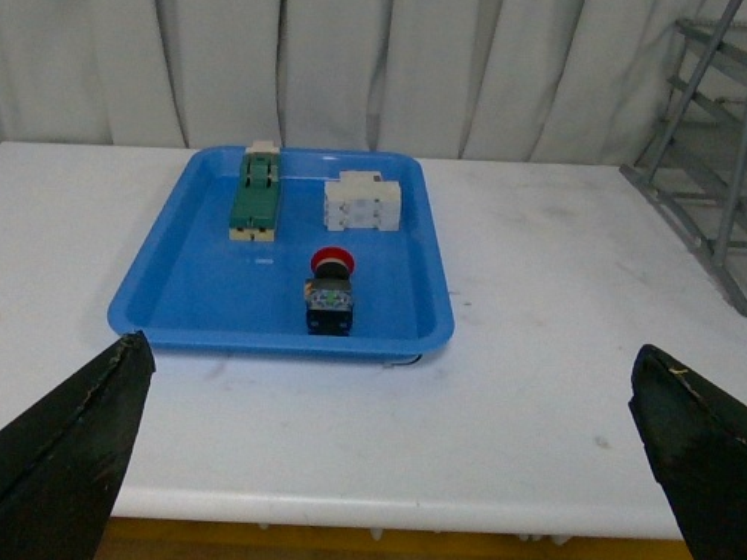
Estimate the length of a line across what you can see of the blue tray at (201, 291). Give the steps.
True size ≈ 26.0 cm
Opposite edges: (143, 245), (439, 259)
Size in pixels = √((439 − 143)² + (259 − 245)²) = 296 px
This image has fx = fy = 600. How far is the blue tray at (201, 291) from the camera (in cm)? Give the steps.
Depth = focal length × true size / size in pixels = 600 × 26.0 / 296 = 52.7 cm
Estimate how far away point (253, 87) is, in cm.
69.5
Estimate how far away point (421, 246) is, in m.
0.547
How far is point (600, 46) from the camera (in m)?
0.642
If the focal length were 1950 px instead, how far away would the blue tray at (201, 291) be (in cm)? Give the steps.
Depth = focal length × true size / size in pixels = 1950 × 26.0 / 296 = 171.3 cm
